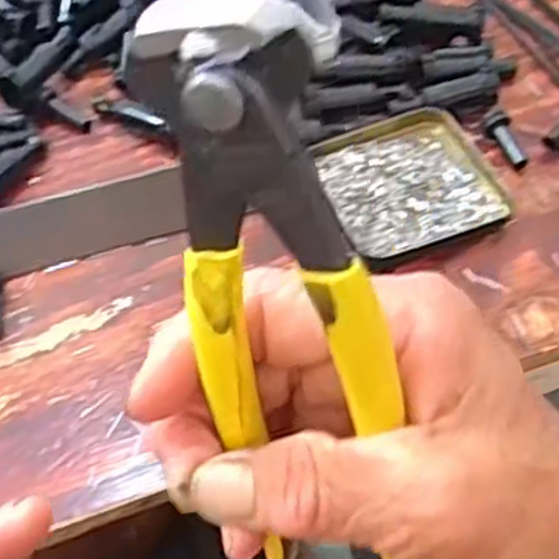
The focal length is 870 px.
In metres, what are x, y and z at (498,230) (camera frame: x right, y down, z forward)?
(0.122, -0.025, 0.502)

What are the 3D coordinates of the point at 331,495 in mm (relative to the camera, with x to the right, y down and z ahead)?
(12, 49, 194)

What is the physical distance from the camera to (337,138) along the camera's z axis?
54.4cm

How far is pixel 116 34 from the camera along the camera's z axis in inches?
23.16

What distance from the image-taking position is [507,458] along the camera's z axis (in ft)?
0.639

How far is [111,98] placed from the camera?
571mm

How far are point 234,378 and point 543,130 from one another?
39.2 cm

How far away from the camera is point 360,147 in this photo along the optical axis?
0.540 metres

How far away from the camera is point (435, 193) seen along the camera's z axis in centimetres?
51.8

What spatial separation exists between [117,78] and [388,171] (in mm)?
187

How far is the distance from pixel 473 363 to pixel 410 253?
0.289 meters

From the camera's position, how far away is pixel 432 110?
1.815 ft

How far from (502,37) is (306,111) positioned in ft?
0.487

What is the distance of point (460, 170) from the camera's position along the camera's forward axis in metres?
0.530

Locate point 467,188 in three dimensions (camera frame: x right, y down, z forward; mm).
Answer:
(108, -50, 520)

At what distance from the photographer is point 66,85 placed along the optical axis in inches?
22.91

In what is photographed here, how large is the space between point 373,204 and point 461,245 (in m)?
0.055
